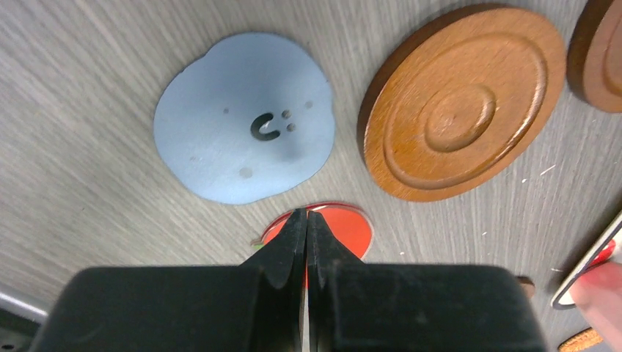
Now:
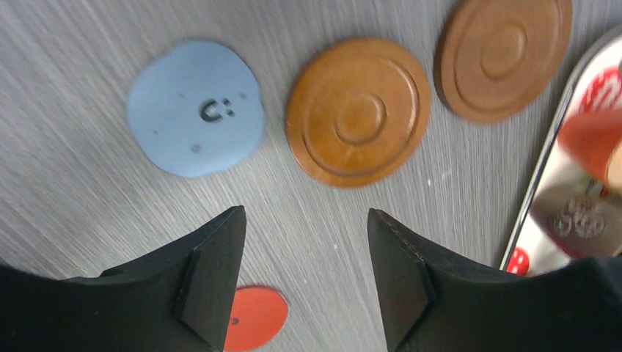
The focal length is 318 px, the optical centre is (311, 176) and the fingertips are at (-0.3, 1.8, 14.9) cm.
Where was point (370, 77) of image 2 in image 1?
[483, 63]
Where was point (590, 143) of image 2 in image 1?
out of view
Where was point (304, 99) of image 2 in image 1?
[389, 102]
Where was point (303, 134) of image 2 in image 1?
[384, 146]
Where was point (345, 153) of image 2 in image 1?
[433, 163]
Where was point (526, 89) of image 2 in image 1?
out of view
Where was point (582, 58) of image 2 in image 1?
out of view
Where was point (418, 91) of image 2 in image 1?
[548, 77]
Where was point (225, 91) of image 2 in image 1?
[285, 100]
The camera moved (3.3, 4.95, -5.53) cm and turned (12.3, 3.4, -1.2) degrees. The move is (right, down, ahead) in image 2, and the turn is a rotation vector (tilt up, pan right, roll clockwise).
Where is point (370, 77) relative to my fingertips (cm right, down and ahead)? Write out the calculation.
In image 1: (483, 63)
Lens distortion: small
Corrected for the turn = (483, 63) rotated by (-12.3, -3.4, 1.2) degrees = (453, 141)
Shift in x = 453 - 370 = 83 px
Pixels from centre = 453 - 311 = 142 px
Depth = (focal length * move right - pixels from centre * move ahead) / shift = (318 * 3.3 - 142 * (-5.53)) / 83 = (1049.4 - (-785.26)) / 83 = 1834.66 / 83 = 22.1 cm
Right of the camera = (x - centre x) * depth / focal length = (370 - 311) * 22.1 / 318 = 4.1 cm
Down from the camera = (y - centre y) * depth / focal length = (77 - 176) * 22.1 / 318 = -6.9 cm
Offset = (right, down, depth) - fingertips = (4.1, -6.9, 22.1) - (-0.3, 1.8, 14.9) = (4.4, -8.7, 7.2) cm
Between the fingers? no
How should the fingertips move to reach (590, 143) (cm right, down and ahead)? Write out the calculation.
In image 1: out of view, so can't triangulate
Depth by eye ~ 26.0 cm
Right of the camera ~ 23.2 cm
Down from the camera ~ -2.8 cm
Offset = (right, down, depth) - fingertips = (23.2, -2.8, 26.0) - (-0.3, 1.8, 14.9) = (23.5, -4.6, 11.1) cm
Between the fingers? no
